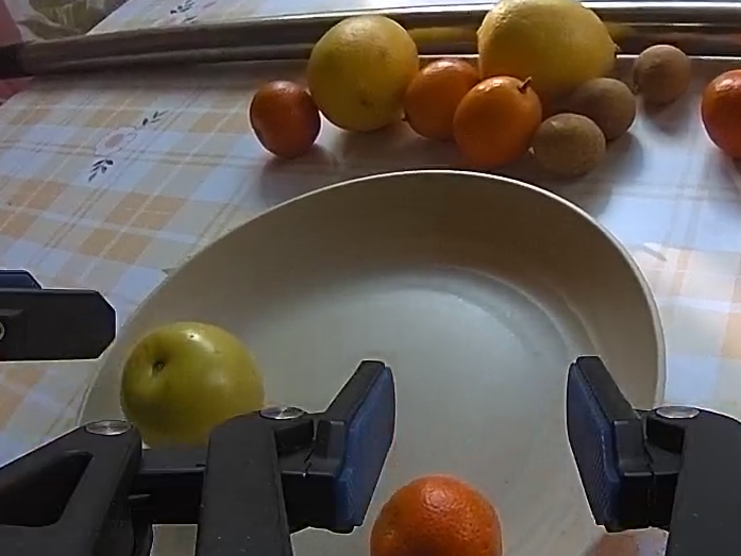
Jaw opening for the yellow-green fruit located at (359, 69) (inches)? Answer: 2.0
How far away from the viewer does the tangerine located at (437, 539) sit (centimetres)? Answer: 18.0
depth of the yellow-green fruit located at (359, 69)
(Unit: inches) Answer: 14.5
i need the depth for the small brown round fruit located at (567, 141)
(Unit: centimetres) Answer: 32.4
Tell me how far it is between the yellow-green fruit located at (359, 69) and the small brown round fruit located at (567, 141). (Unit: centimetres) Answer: 10.8
